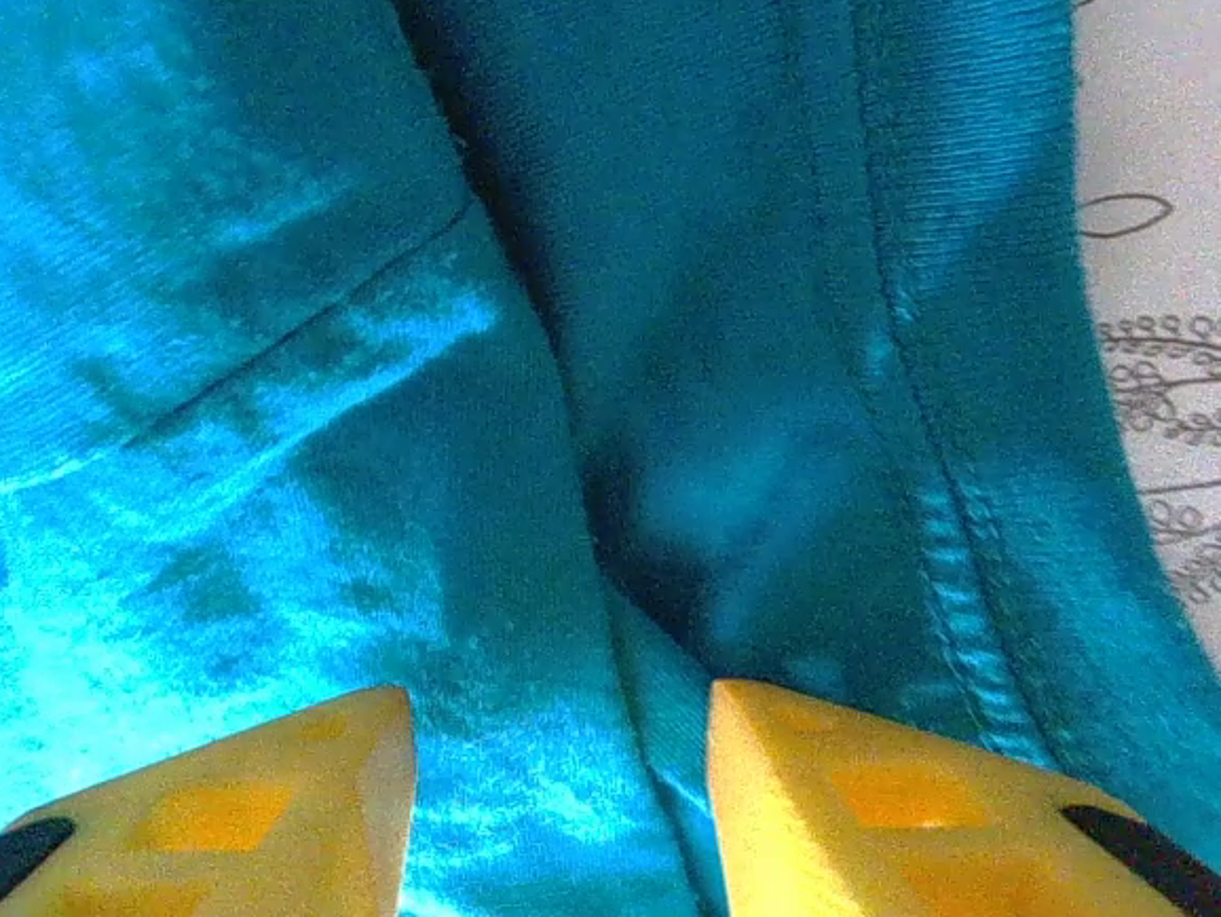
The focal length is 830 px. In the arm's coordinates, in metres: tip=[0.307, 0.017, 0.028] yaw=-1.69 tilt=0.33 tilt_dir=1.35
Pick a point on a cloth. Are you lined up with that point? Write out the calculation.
Cloth: at (533, 315)
Going straight down, the gripper lands at: (570, 702)
Offset right in the picture ≈ -0.006 m
Offset up in the picture ≈ 0.044 m
Picture right, in the arm's axes = (cos(yaw), sin(yaw)) = (cos(-1.69), sin(-1.69)) = (-0.119, -0.993)
Picture up, in the arm's axes = (-sin(yaw), cos(yaw)) = (0.993, -0.119)
Move = offset right × picture right + offset up × picture up = -0.006 × (-0.119, -0.993) + 0.044 × (0.993, -0.119) = (0.044, 0.001) m
Target = tip + move = (0.307, 0.017) + (0.044, 0.001) = (0.351, 0.018) m
Length of the move = √(0.044² + 0.001²) = 0.044 m
Lined up (within 0.02 m)? 0.044 ≥ 0.02, so no
